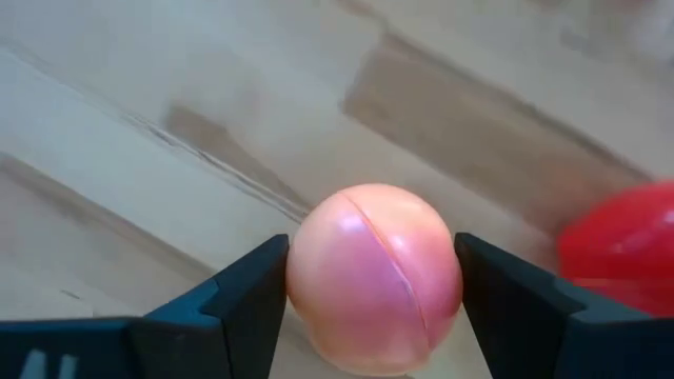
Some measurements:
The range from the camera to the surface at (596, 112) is 0.14 m.
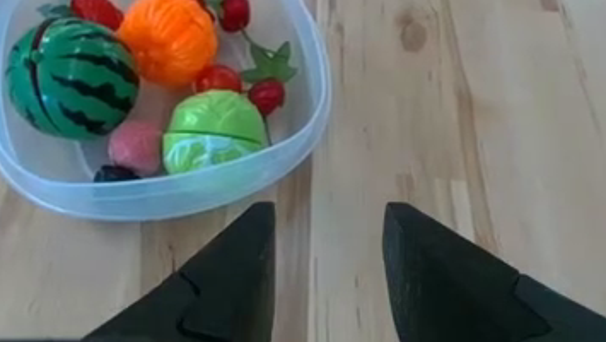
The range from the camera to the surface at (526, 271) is 0.29 m.
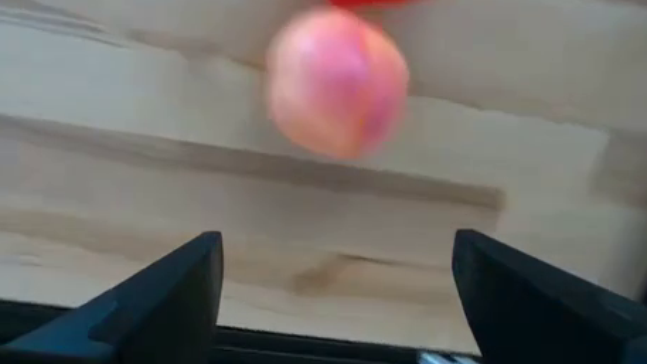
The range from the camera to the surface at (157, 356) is 0.07 m.
